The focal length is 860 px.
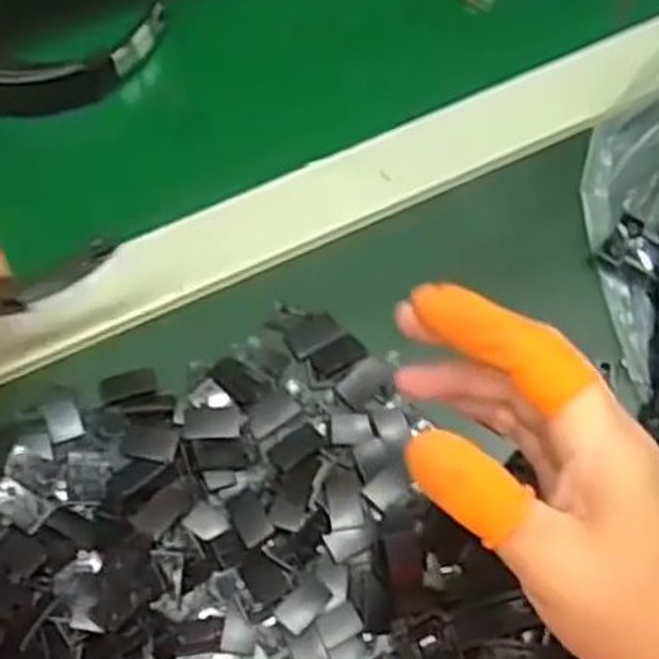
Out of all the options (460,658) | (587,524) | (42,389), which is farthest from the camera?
(42,389)

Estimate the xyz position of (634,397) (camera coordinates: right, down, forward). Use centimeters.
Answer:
(14.8, 3.4, 42.3)

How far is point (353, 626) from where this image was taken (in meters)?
0.36

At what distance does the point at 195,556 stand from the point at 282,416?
0.08 meters

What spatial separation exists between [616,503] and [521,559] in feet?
0.11

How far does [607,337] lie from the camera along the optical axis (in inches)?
17.31

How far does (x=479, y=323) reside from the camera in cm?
27.8

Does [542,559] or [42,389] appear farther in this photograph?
[42,389]

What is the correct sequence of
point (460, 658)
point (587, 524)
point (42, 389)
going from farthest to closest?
1. point (42, 389)
2. point (460, 658)
3. point (587, 524)

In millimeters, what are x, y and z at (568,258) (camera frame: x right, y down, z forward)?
(124, -35, 462)

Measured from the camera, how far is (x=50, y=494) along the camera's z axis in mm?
380

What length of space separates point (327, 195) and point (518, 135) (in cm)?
10.3

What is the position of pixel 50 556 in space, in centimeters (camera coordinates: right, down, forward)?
(-12.3, 9.9, 36.3)

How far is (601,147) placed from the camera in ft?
1.55

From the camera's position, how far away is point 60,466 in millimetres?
384

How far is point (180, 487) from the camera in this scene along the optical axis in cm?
38.5

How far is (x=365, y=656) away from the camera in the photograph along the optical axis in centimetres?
36.6

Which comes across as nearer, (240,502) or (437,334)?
(437,334)

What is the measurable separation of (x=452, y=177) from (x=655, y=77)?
0.342ft

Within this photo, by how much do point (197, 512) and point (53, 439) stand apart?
76 millimetres

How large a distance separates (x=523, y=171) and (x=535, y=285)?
2.40 inches

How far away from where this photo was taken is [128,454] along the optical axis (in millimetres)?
390
